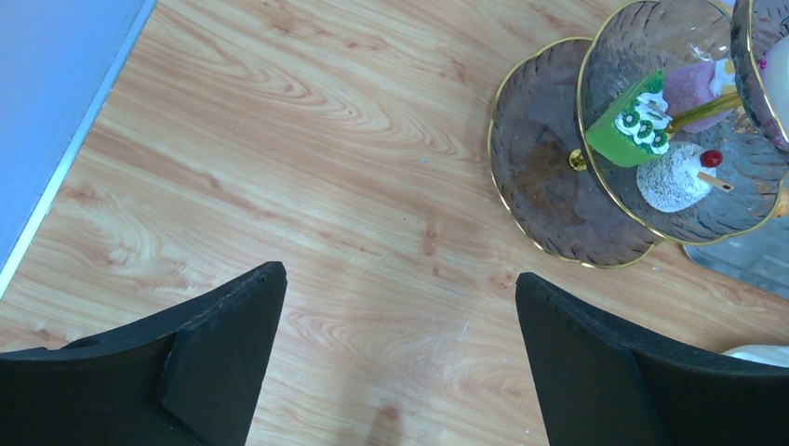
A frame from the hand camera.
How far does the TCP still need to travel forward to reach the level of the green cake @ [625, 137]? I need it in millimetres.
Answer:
about 153 millimetres
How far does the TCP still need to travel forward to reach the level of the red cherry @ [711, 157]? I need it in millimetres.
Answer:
about 148 millimetres
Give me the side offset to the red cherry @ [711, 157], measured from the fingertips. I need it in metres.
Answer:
right: 0.22 metres
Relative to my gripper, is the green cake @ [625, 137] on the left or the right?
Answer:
right
